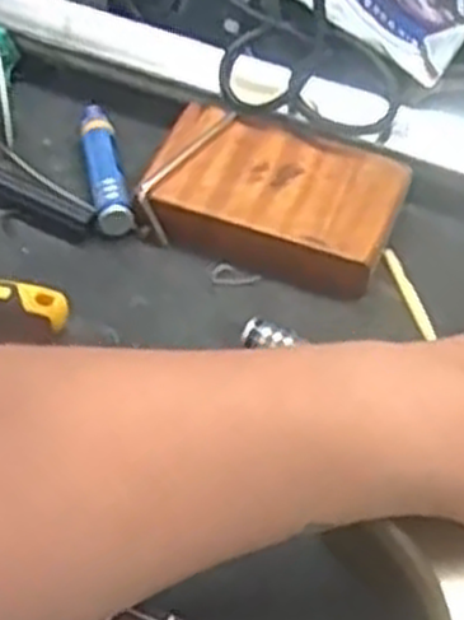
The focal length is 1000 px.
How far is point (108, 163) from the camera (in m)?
0.511
